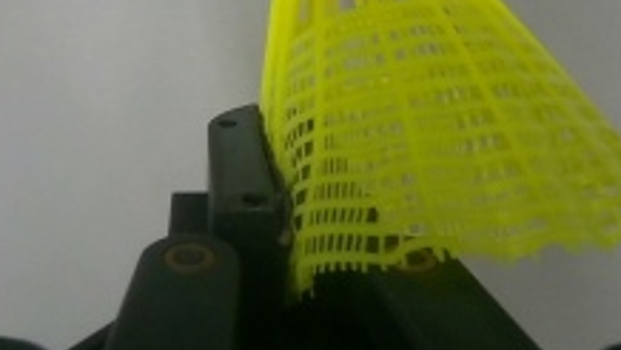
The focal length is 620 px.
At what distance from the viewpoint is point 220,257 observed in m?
0.071

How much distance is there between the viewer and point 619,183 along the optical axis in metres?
0.071

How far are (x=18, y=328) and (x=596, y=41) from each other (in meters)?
0.152

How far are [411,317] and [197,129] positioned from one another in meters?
0.092

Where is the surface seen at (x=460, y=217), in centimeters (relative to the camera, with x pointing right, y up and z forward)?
(1.6, -0.4, 7.1)

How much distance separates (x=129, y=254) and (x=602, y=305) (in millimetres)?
108

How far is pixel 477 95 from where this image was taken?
0.072m

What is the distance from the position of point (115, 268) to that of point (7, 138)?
43mm

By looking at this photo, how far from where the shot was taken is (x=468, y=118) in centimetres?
7.2

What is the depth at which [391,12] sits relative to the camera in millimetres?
74

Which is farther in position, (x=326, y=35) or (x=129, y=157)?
(x=129, y=157)

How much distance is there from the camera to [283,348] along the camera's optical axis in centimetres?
7.9

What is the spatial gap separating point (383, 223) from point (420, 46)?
0.82 inches

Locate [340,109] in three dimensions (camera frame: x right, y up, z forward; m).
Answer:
(0.003, 0.008, 0.073)

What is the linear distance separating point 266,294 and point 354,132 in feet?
0.074

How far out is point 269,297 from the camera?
0.253ft

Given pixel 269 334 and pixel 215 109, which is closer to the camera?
pixel 269 334

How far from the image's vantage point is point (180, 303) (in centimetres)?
6.4

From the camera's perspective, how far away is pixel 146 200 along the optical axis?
5.78 inches

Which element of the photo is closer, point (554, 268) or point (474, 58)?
point (474, 58)

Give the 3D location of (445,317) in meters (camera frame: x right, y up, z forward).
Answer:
(0.013, -0.014, 0.067)
